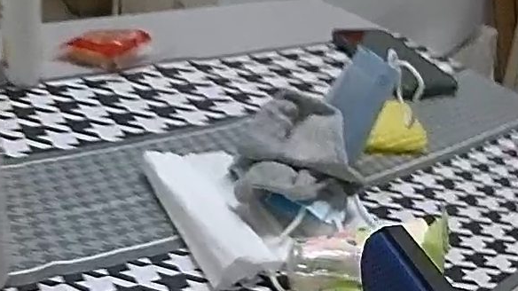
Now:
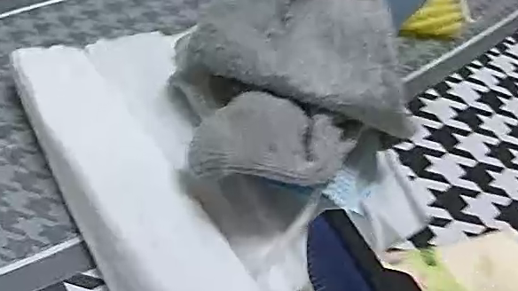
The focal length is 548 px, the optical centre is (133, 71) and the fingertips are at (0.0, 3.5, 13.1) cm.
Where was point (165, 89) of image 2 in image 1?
[226, 173]
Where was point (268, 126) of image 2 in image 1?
[272, 172]
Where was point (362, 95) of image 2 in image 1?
[324, 158]
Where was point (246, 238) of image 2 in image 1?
[265, 233]
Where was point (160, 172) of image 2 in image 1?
[221, 205]
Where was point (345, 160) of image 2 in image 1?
[319, 193]
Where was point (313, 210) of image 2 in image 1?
[300, 218]
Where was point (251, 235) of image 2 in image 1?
[268, 233]
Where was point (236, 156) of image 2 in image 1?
[254, 182]
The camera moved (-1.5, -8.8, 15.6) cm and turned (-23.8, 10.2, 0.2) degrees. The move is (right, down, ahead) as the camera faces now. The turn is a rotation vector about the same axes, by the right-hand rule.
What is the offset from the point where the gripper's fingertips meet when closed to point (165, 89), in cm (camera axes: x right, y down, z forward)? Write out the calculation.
Same point in image 1: (226, 173)
Lens distortion: small
Corrected for the turn = (226, 173) rotated by (23.8, -10.2, -0.2) degrees = (127, -59)
Shift in y = -59 - 89 = -148 px
Pixels from centre = -59 - 71 = -130 px
Depth = (focal length × move down - pixels from centre × move ahead) / shift = (548 × (-8.8) - (-130) × 15.6) / (-148) = (-4822.4 - (-2028)) / (-148) = -2794.4 / (-148) = 18.9 cm
Right of the camera = (x - centre x) × depth / focal length = (165 - 133) × 18.9 / 548 = 1.1 cm
Down from the camera = (y - centre y) × depth / focal length = (89 - 71) × 18.9 / 548 = 0.6 cm
Offset = (right, down, depth) - fingertips = (1.1, 0.6, 18.9) - (0.0, 3.5, 13.1) = (1.1, -2.9, 5.8) cm
If I closed now, would that point be between the fingertips? no
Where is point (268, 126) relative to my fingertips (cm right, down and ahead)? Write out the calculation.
Same point in image 1: (272, 172)
Lens distortion: small
Corrected for the turn = (272, 172) rotated by (23.8, -10.2, -0.2) degrees = (171, -60)
Shift in y = -60 - 126 = -186 px
Pixels from centre = -60 - 71 = -131 px
Depth = (focal length × move down - pixels from centre × move ahead) / shift = (548 × (-8.8) - (-131) × 15.6) / (-186) = (-4822.4 - (-2043.6)) / (-186) = -2778.8 / (-186) = 14.9 cm
Right of the camera = (x - centre x) × depth / focal length = (268 - 133) × 14.9 / 548 = 3.7 cm
Down from the camera = (y - centre y) × depth / focal length = (126 - 71) × 14.9 / 548 = 1.5 cm
Offset = (right, down, depth) - fingertips = (3.7, 1.5, 14.9) - (0.0, 3.5, 13.1) = (3.7, -2.0, 1.8) cm
If I closed now, would that point be between the fingertips? no
